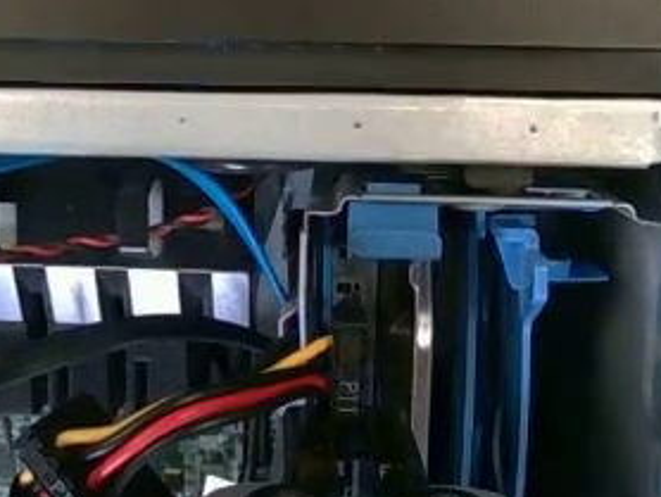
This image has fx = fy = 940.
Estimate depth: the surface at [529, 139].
about 5.9 inches
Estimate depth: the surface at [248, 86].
about 5.9 inches
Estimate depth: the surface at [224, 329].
about 9.1 inches
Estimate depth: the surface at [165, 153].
about 6.0 inches
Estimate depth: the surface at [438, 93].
about 5.9 inches
